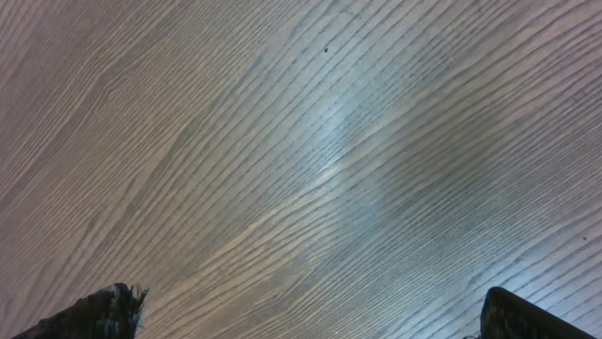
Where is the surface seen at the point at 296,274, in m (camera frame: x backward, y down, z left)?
(-0.358, 0.109, 0.005)

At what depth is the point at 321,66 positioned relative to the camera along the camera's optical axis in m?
0.321

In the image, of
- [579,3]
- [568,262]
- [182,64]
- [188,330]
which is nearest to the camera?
[579,3]

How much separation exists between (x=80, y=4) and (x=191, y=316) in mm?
355

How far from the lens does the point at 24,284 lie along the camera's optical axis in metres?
0.447

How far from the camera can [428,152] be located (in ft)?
1.016

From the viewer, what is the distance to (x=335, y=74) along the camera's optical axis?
319 millimetres

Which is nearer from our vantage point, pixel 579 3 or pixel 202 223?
pixel 579 3

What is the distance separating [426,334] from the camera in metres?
0.334

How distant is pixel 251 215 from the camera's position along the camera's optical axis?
0.360 m

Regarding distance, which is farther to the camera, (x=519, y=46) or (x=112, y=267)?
(x=112, y=267)

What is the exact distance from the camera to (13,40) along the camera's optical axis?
0.397 meters

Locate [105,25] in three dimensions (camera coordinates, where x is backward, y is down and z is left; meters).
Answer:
(-0.367, -0.148, 0.201)

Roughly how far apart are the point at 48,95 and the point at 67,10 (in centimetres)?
9.4

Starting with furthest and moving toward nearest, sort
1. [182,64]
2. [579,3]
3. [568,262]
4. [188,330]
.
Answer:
[188,330] > [182,64] > [568,262] > [579,3]

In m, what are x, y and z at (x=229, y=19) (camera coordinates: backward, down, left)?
(-0.336, -0.142, 0.068)

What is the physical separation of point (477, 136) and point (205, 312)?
1.099ft

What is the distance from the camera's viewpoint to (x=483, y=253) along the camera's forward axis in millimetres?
310

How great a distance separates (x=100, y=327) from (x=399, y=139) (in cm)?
27.8

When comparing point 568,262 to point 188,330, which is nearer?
point 568,262

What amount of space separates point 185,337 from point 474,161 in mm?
364

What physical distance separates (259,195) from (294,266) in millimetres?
81

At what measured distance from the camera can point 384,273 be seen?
33.5 centimetres
